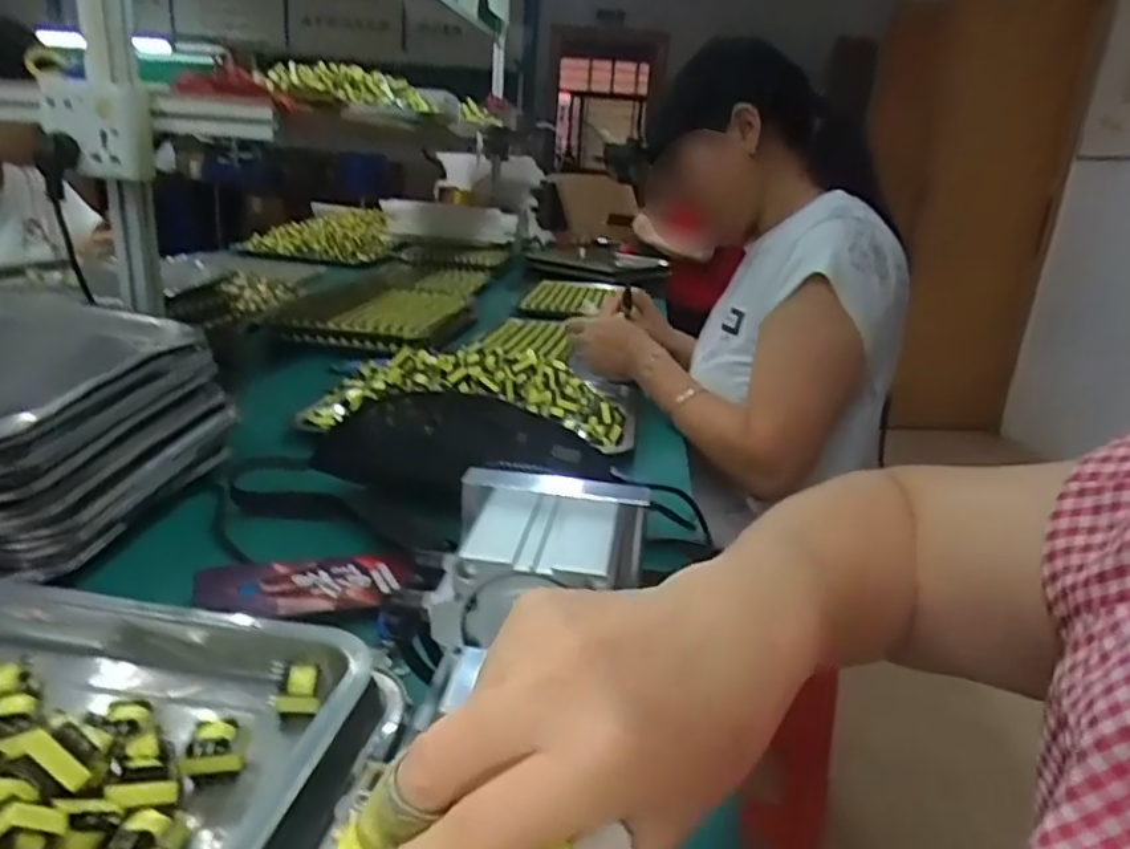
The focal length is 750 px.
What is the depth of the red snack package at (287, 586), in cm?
53.4
